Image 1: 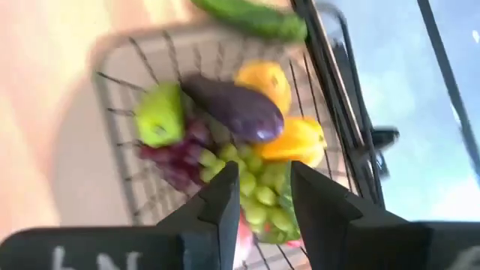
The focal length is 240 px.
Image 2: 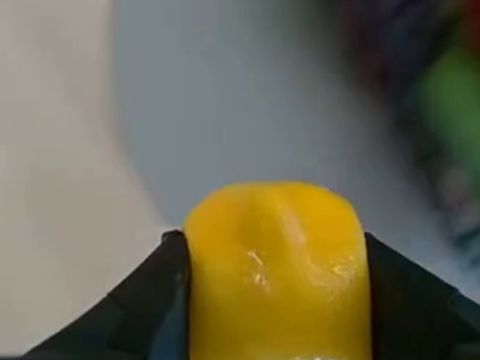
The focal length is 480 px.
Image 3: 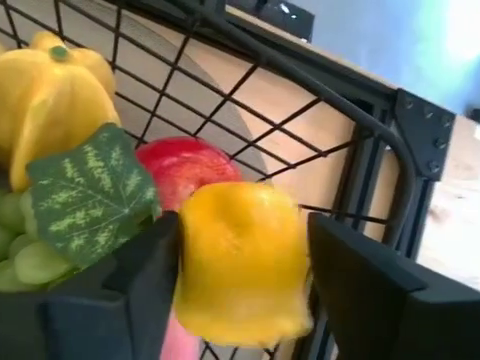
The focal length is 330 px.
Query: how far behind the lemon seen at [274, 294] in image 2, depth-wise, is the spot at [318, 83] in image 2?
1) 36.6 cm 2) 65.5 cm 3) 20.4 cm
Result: 3
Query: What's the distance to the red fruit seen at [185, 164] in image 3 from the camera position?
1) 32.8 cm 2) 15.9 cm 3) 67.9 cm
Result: 2
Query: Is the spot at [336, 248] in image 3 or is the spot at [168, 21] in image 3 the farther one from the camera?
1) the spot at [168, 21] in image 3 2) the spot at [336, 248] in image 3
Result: 1
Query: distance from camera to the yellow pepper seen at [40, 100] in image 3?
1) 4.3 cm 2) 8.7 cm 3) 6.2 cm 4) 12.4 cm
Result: 4
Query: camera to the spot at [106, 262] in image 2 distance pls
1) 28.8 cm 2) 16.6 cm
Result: 1
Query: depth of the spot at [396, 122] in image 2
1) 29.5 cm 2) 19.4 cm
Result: 1
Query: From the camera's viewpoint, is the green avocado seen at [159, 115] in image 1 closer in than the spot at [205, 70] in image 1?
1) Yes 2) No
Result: 1
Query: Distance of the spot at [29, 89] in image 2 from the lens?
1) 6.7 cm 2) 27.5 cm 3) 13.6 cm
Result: 2
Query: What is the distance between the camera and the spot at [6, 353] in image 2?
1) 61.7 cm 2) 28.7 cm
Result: 2
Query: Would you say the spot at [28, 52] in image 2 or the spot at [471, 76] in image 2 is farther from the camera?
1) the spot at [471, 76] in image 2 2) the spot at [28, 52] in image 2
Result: 2
